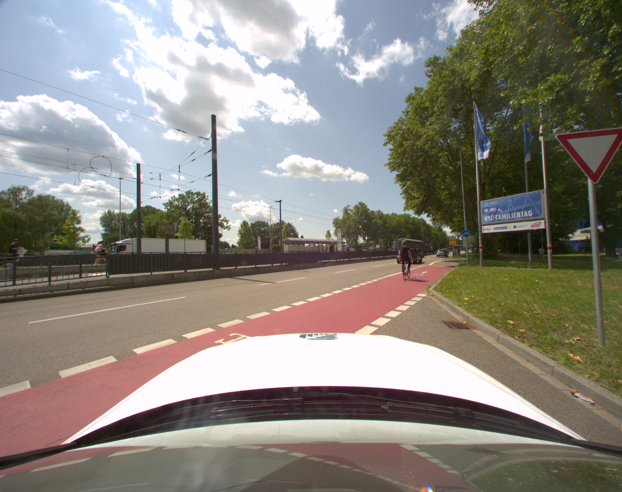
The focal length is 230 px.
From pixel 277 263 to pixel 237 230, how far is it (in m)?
36.9

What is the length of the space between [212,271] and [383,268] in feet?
38.8

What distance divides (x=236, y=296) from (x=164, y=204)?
54.0 metres

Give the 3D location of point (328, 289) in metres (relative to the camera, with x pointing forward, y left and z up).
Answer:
(8.53, -0.48, -1.63)

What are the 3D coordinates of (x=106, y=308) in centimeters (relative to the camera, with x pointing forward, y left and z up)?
(593, 531, -161)

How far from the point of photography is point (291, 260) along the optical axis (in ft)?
56.9

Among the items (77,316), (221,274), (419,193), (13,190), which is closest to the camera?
(77,316)

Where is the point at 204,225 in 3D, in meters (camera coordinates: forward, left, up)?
(55.65, 26.53, 4.46)

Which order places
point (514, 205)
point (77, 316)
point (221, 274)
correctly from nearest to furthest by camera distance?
point (77, 316), point (221, 274), point (514, 205)

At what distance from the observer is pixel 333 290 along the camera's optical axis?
844 centimetres

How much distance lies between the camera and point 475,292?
6.77 metres

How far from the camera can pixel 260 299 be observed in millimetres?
6869

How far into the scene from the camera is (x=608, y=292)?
18.9 ft

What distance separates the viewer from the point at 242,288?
886 cm

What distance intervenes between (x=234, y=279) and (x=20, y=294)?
6.74 metres

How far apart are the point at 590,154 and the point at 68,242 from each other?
43987 millimetres

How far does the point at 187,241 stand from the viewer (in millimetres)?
33702

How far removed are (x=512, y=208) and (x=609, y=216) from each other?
36.0 metres

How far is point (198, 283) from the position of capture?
10.2 m

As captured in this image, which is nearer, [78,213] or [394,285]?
[394,285]

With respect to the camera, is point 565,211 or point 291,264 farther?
point 565,211

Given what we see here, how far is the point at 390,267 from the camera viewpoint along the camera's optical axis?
1817cm

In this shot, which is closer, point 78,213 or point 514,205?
point 514,205
